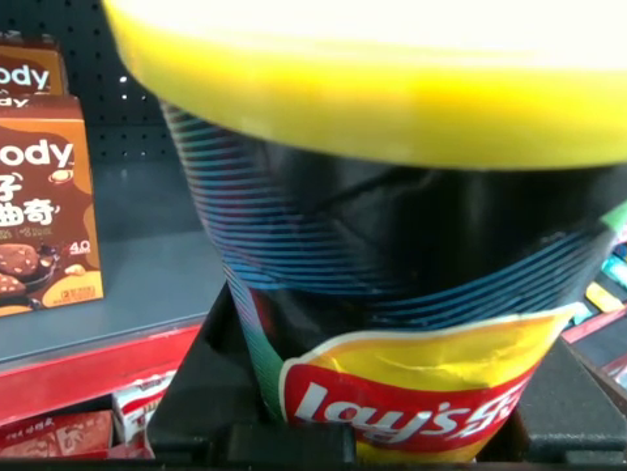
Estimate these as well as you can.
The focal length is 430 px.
Can you tell me which is farther away, pixel <126, 415> or pixel <131, 259>?
[a] pixel <131, 259>
[b] pixel <126, 415>
b
What's the range from the camera to pixel <112, 435>?
[a] 13.8 centimetres
[b] 61.5 centimetres
[c] 29.1 centimetres
[d] 129.7 centimetres
b
Could you estimate how far pixel <605, 295> is from the camera?
[a] 322.3 centimetres
[b] 76.9 centimetres
[c] 124.0 centimetres
[d] 199.9 centimetres
c
